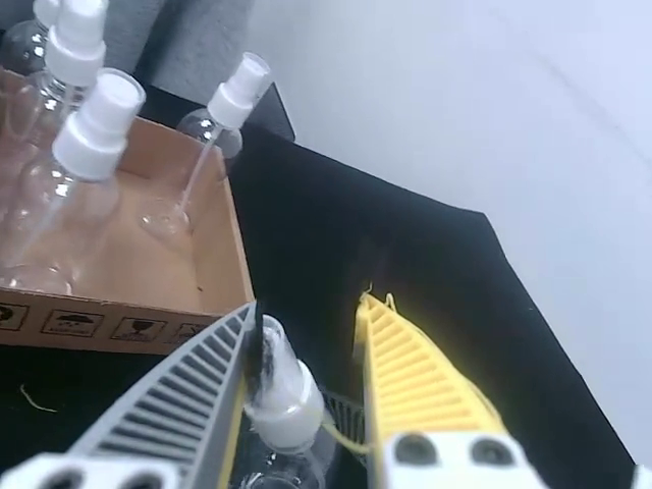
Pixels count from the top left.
The camera is separated from the spot at [346, 282] by 17.1 inches.
The camera is separated from the spot at [403, 106] by 40.2 inches.
The camera is separated from the spot at [311, 97] by 51.1 inches.
The camera is separated from the spot at [74, 465] by 2.7 inches.
The camera is separated from the spot at [41, 109] by 9.2 inches.
The camera is separated from the spot at [477, 216] by 30.0 inches.
The z-distance from the camera to the spot at [100, 444] is 3.0 inches.
